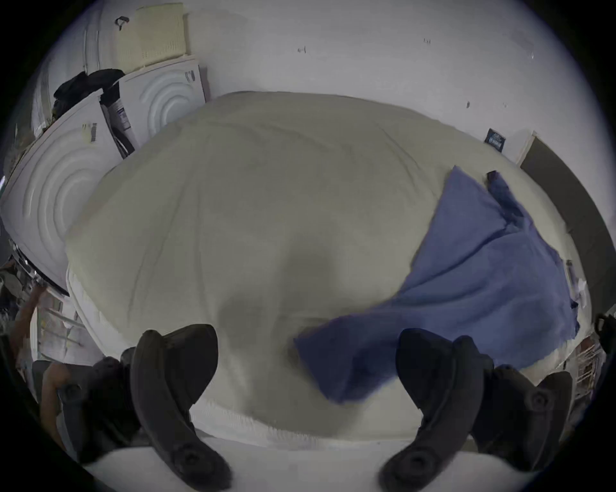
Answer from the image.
Query: Is it the surface at (376,117) or the surface at (388,252) that's closer to the camera? Reply in plain English.
Result: Of the surface at (376,117) and the surface at (388,252), the one in front from the camera's view is the surface at (388,252).
Query: Camera distance of the surface at (193,172)? Roughly is fine. Reply in plain English.
Result: The photo places the surface at (193,172) at a depth of 27 cm.
Query: Taking the surface at (155,290) as the reference, how far behind it is the surface at (412,223) in depth? Roughly is fine. Reply in plain English.
Result: Subtracting the depth of the surface at (155,290) from that of the surface at (412,223) gives 5 cm.
Query: distance the surface at (222,209) and the surface at (193,172)
Roughly is fine. Reply in plain English.
Result: In the real scene, the surface at (222,209) and the surface at (193,172) are separated by 14 cm, point to point.
